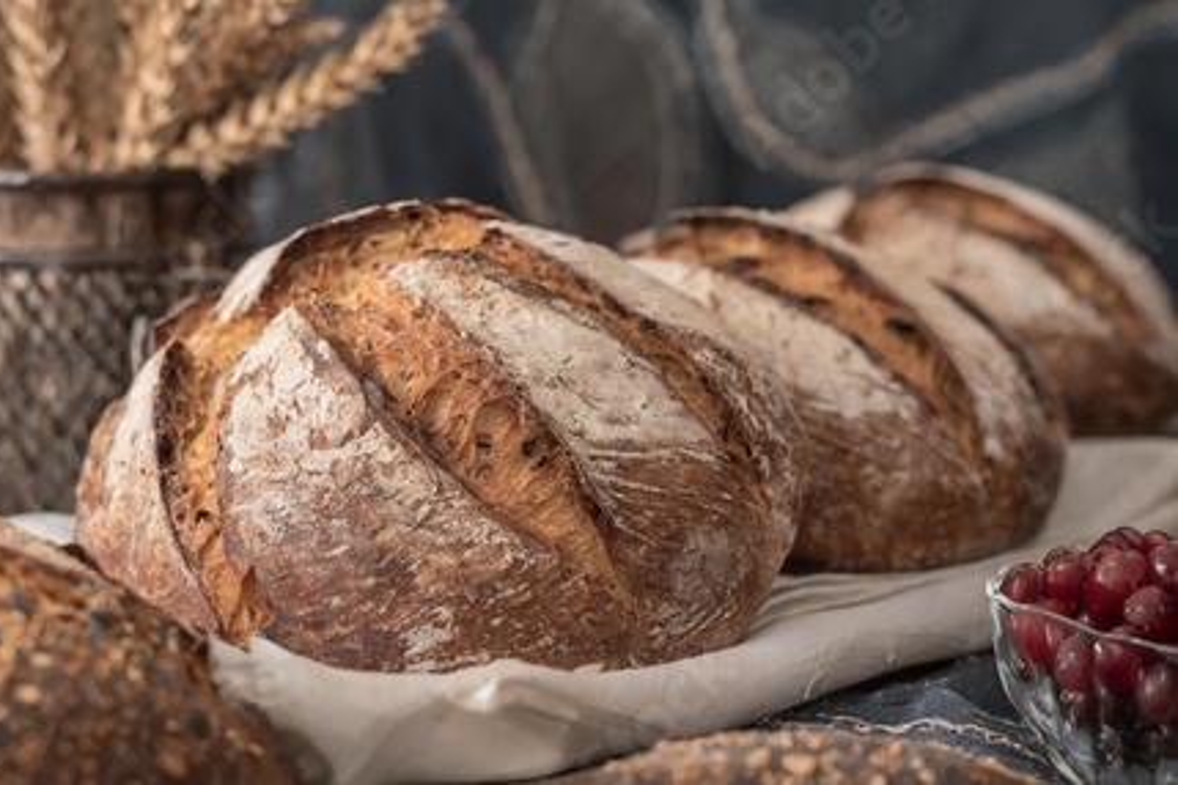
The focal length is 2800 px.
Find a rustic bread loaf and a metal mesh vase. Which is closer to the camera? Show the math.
Rustic bread loaf: pixel (446, 457), depth ≈ 91.6 cm
Metal mesh vase: pixel (48, 314), depth ≈ 115.0 cm
Depths: 91.6 < 115.0
Closer: rustic bread loaf
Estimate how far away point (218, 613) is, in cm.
91.6
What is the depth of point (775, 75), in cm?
148.8
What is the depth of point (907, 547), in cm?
104.5
